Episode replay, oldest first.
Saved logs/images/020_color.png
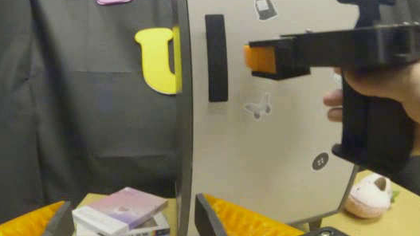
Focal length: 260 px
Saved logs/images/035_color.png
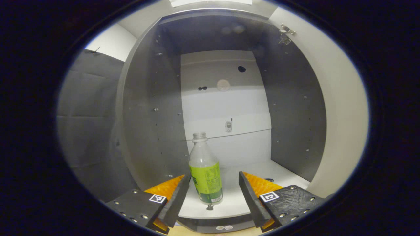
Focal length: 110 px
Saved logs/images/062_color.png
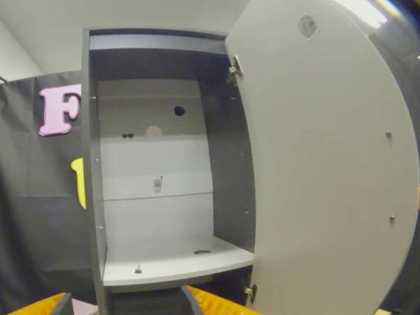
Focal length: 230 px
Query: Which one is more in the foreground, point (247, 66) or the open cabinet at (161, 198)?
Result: When point (247, 66) and the open cabinet at (161, 198) are compared by distance to the camera, the closer is point (247, 66).
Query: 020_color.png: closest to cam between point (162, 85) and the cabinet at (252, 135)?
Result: Of the two, point (162, 85) and the cabinet at (252, 135), the one nearest the camera is the cabinet at (252, 135).
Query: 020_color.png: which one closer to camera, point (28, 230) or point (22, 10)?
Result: Of point (28, 230) and point (22, 10), the one in front from the camera's view is point (28, 230).
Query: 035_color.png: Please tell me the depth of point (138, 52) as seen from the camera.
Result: The range from the camera to point (138, 52) is 0.122 metres.
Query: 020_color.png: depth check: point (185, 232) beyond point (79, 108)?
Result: No.
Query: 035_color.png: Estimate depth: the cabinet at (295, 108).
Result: The range from the camera to the cabinet at (295, 108) is 0.246 metres.
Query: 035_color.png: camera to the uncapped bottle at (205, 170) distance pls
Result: The camera's distance to the uncapped bottle at (205, 170) comes out to 0.182 metres.
